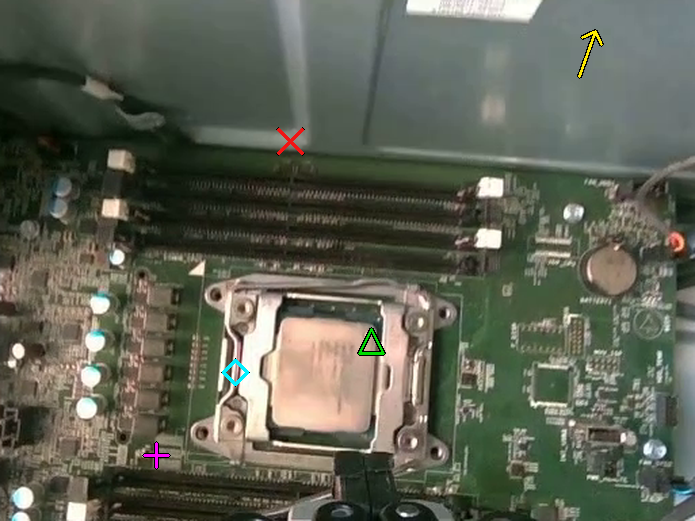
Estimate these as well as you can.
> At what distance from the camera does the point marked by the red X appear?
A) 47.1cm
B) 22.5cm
B
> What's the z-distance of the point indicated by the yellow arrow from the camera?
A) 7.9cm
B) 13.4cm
B
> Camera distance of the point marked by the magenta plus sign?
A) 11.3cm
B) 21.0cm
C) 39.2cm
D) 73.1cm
B
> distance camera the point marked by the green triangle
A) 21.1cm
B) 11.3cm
A
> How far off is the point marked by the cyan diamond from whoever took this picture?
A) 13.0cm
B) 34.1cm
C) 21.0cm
C
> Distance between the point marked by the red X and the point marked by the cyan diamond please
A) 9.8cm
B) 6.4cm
A
